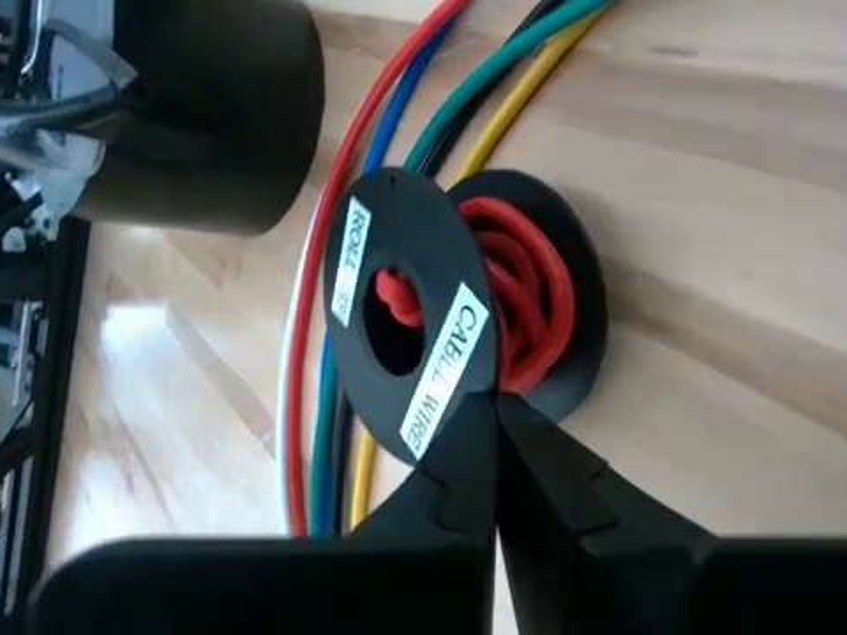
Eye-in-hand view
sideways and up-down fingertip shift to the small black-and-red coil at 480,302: left 0.4 cm, up 2.1 cm
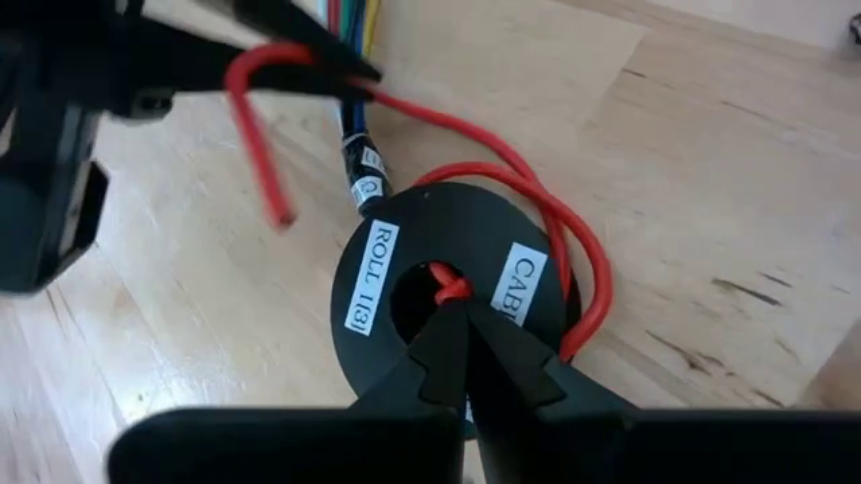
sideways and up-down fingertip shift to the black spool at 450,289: left 0.5 cm, up 0.6 cm
